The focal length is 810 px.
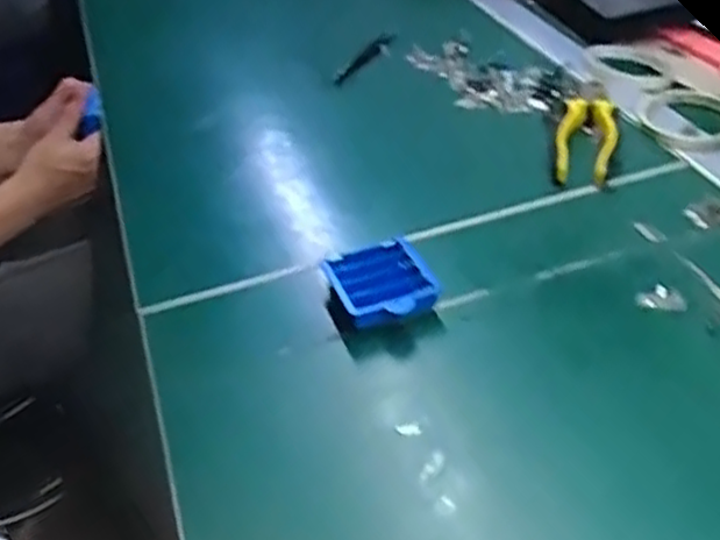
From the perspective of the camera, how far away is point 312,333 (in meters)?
0.528

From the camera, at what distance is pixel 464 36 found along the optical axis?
0.853 meters

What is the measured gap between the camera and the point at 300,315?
53.2 cm

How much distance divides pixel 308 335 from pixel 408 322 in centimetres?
6.6

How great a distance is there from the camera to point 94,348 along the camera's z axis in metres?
0.889

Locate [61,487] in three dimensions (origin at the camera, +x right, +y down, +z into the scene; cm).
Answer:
(-35.4, 25.7, 94.7)

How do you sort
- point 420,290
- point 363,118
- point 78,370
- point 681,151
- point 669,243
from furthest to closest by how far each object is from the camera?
point 78,370, point 363,118, point 681,151, point 669,243, point 420,290

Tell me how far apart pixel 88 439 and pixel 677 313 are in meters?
0.690

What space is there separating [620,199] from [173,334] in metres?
0.352

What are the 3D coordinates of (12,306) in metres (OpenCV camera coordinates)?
(-0.355, 0.037, 0.813)

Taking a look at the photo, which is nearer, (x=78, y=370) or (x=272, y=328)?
(x=272, y=328)

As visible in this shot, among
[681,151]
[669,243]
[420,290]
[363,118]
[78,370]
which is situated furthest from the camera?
[78,370]

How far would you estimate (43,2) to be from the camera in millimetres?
1582

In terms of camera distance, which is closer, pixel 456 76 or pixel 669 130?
pixel 669 130

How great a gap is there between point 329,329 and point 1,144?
0.589 meters

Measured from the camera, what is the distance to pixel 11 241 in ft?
2.697

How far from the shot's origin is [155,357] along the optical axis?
54.9cm

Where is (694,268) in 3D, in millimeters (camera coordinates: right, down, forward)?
(230, -1, 558)

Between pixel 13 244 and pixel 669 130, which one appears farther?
pixel 13 244

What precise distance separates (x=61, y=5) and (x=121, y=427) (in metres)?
1.017

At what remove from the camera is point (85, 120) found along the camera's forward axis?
2.591ft

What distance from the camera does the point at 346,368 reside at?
519 mm

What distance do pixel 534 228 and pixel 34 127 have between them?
1.789 ft
